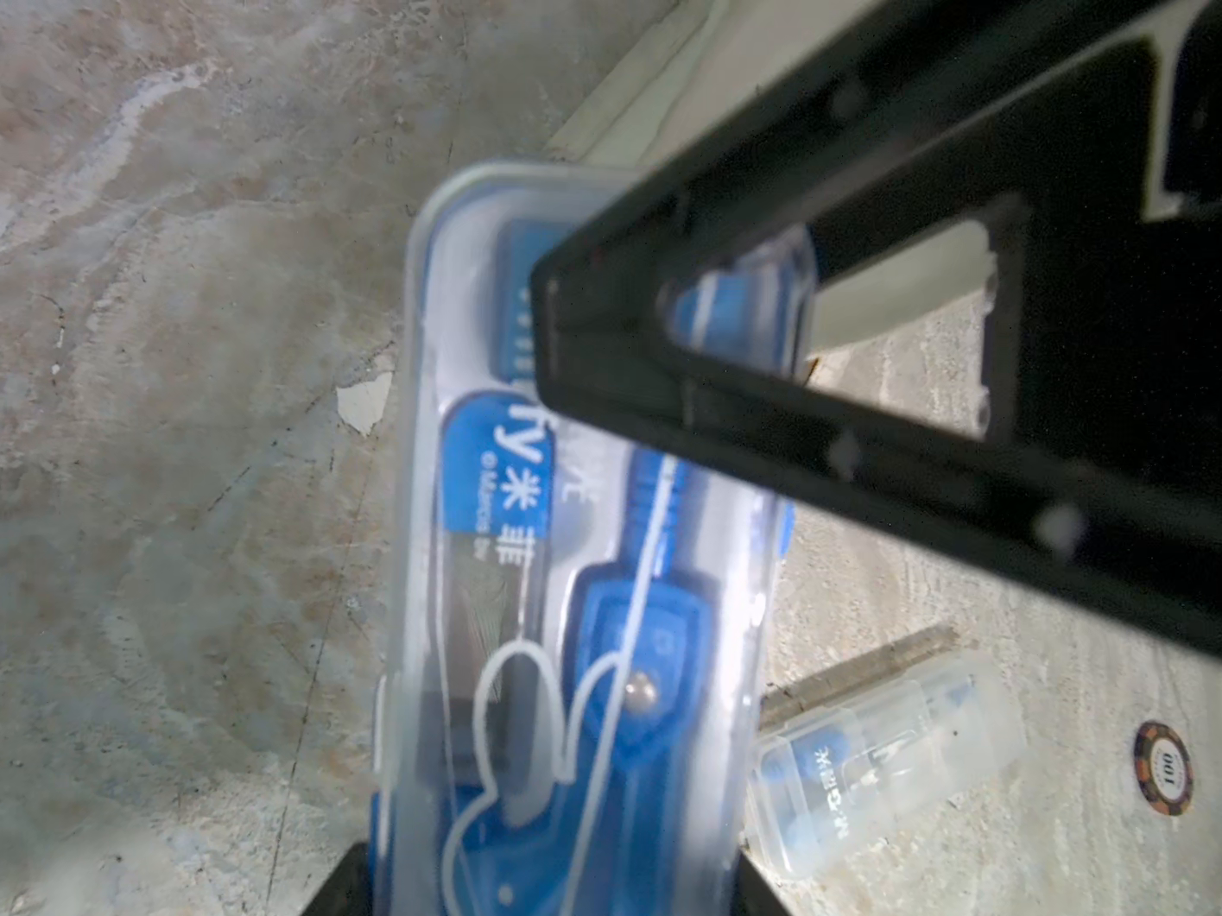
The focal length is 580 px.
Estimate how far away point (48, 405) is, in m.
0.15
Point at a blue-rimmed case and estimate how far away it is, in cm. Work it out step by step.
Location: (584, 559)
Endpoints: (392, 593), (764, 618)
Size in pixels = sqrt((764 - 392)^2 + (618 - 593)^2) = 373 px
Real size: about 4.9 cm
Depth = focal length * real size / size in pixels = 580 * 4.9 / 373 = 7.6 cm
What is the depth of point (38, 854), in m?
0.14
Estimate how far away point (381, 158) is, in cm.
19.7
